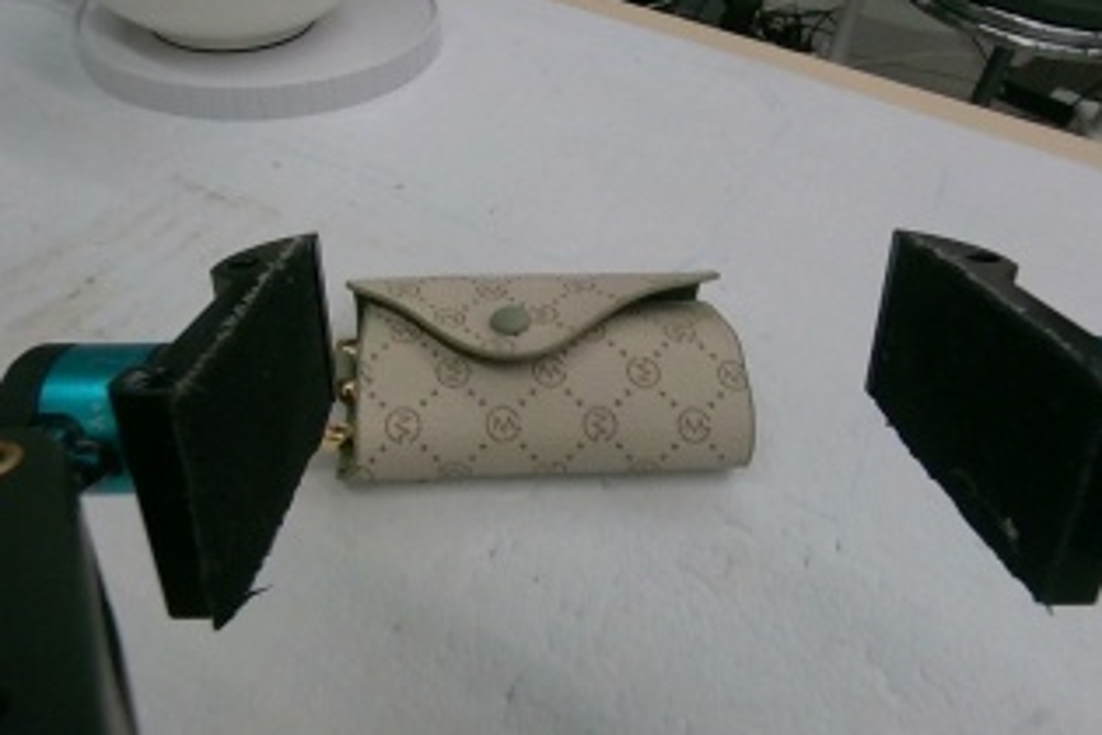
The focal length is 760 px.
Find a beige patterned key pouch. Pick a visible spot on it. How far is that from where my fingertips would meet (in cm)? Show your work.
Where the fingertips would meet: pixel (601, 365), depth ≈ 11.2 cm
Beige patterned key pouch: pixel (519, 372), depth ≈ 19.0 cm
Forward = object depth - fingertip depth = 19.0 - 11.2 = 7.8 cm
Right of the fingertips ≈ -1.4 cm
Down from the fingertips ≈ 0.6 cm
Straight-line distance = √(forward² + right² + down²) = √(7.8² + (-1.4)² + 0.6²) = 7.9 cm
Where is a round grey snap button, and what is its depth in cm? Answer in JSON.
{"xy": [509, 320], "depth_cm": 19.3}
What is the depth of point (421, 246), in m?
0.262
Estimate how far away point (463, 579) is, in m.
0.177
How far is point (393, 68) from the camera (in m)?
0.338
